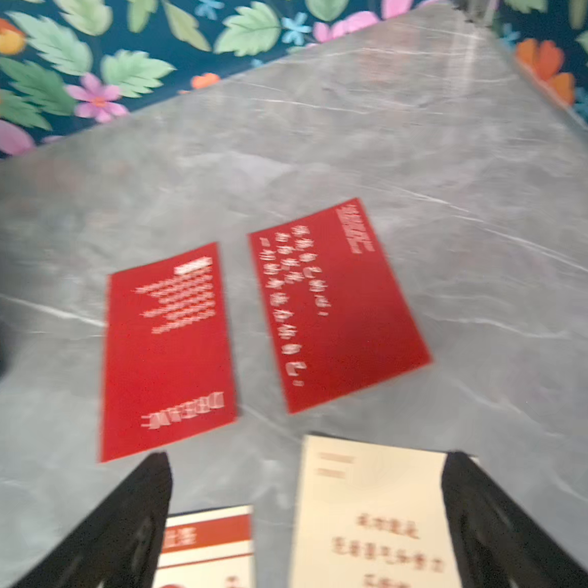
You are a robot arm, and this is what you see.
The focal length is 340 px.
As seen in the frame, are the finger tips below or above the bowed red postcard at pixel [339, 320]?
below
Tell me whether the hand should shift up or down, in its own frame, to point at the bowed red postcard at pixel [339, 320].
down
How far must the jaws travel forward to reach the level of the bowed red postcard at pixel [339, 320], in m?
0.148
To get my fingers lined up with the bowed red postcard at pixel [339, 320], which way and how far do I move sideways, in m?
right: 0.034
